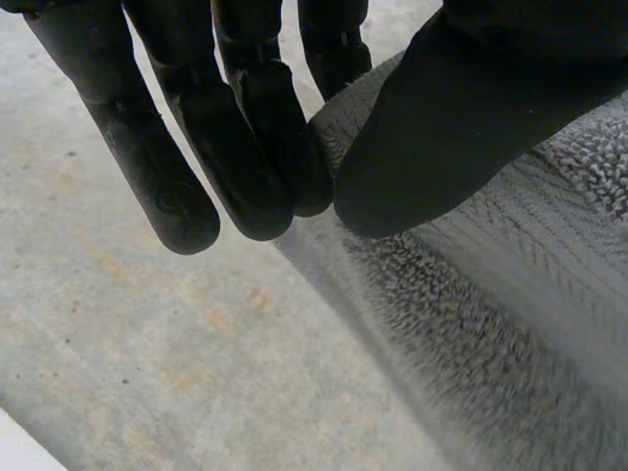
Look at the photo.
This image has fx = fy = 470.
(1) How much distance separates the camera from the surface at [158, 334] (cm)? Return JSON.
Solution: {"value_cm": 63.0}
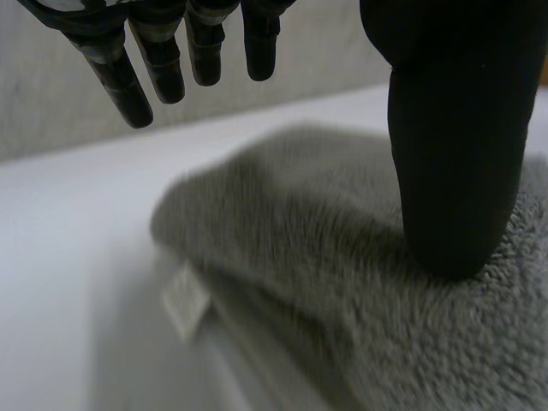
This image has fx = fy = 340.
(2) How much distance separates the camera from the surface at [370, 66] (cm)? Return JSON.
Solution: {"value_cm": 76.8}
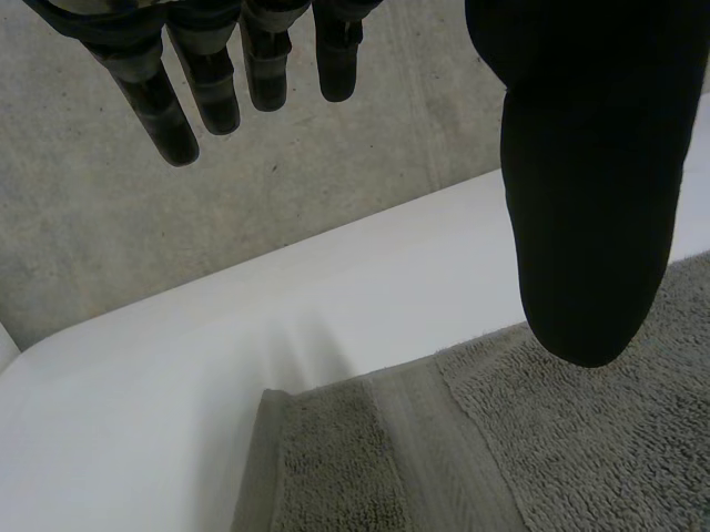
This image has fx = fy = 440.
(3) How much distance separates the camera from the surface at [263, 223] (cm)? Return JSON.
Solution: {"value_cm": 56.4}
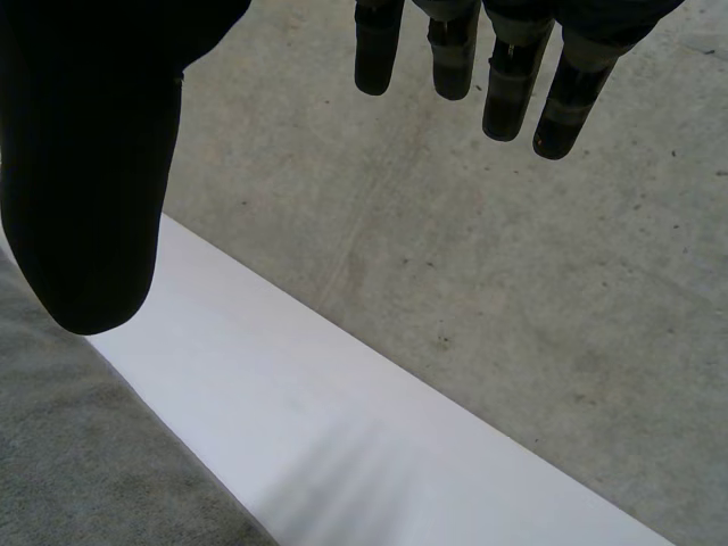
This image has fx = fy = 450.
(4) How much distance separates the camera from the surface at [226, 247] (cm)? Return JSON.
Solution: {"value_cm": 82.4}
